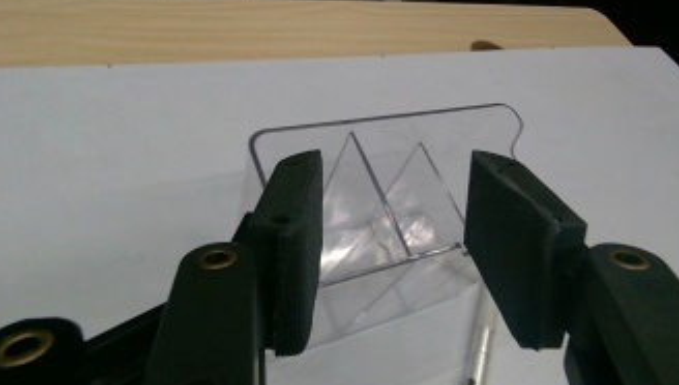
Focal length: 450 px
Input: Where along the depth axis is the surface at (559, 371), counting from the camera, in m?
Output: The camera is 0.257 m from the surface at (559, 371).
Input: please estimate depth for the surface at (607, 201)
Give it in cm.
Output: I'd say 34.6 cm.
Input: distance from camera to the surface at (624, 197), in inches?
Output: The camera is 14.0 in from the surface at (624, 197).
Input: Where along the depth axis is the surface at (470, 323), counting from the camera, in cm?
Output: Estimated at 25.8 cm.
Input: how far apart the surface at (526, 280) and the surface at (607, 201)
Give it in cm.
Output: Somewhere around 31.7 cm.
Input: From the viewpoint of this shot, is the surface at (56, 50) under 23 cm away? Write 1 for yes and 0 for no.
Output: 0
